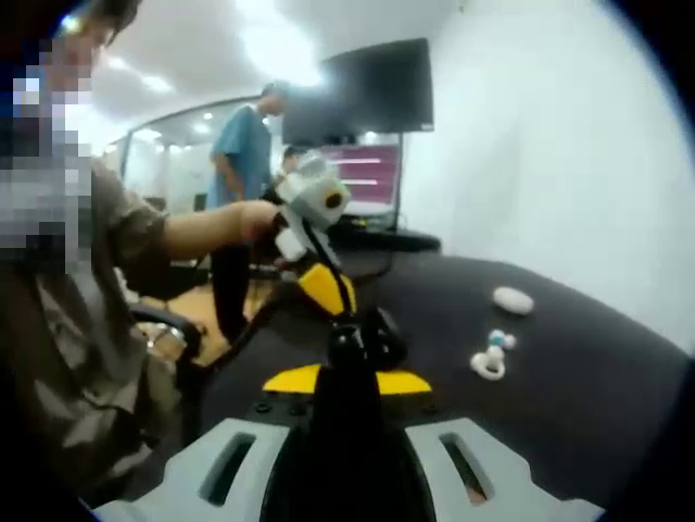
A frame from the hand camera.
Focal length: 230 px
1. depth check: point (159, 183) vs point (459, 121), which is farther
point (159, 183)
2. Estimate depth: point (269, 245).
~28.9 centimetres
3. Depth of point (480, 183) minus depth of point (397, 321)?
~68.3 centimetres
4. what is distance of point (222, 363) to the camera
~12.8 centimetres
